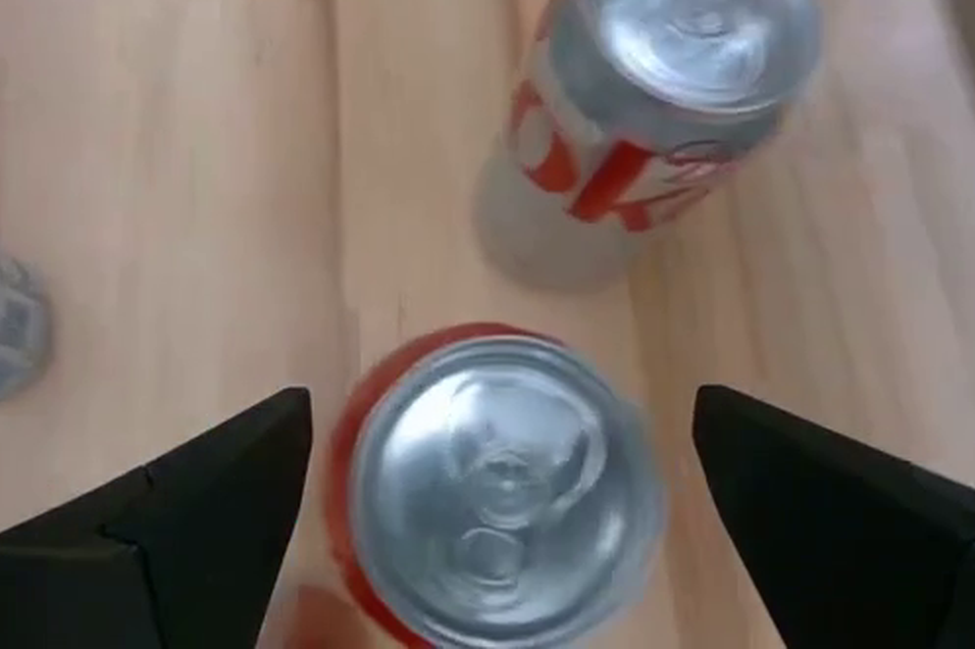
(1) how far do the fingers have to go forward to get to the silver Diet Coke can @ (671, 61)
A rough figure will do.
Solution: About 5 cm along the axis.
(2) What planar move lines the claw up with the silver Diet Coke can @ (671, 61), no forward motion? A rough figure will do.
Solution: About 4 cm right and 6 cm up.
